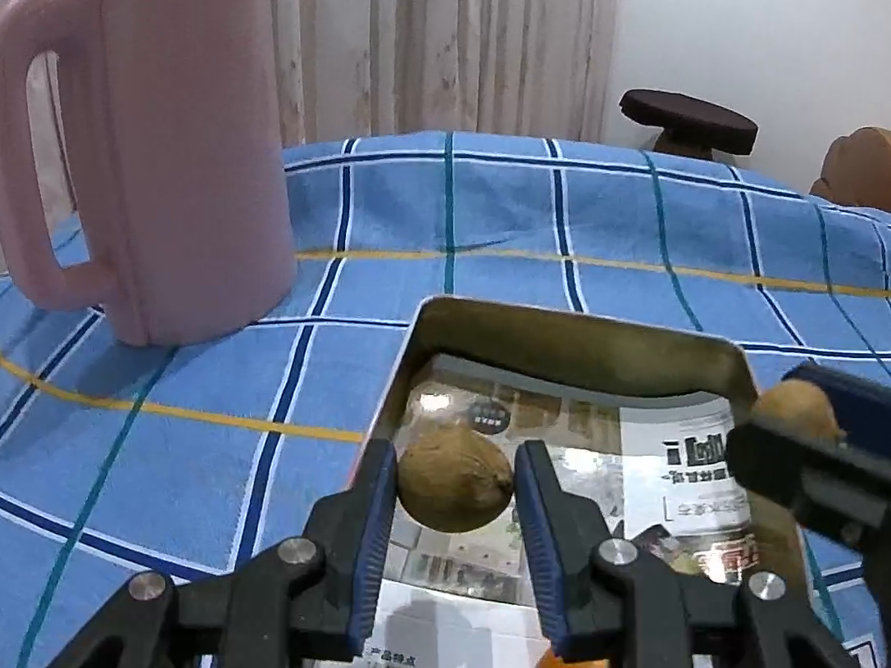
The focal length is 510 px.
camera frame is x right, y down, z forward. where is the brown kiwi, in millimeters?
(1, 34, 112)
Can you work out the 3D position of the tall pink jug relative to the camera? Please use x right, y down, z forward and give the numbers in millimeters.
(-147, -90, 197)
